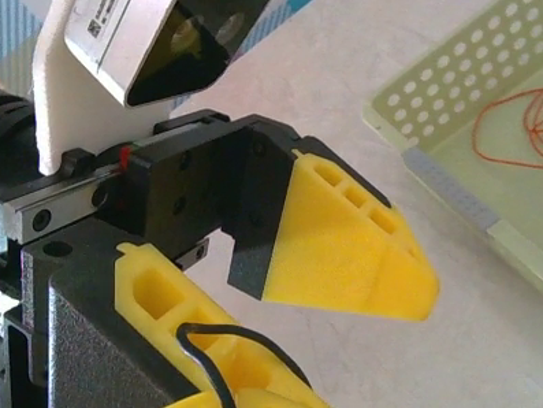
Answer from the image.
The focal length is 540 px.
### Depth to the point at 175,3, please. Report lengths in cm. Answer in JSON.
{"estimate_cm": 10.8}

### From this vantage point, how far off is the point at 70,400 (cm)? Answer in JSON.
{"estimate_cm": 10.2}

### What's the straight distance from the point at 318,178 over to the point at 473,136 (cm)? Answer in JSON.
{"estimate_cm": 29.8}

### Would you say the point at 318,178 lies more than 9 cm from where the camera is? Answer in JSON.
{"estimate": true}

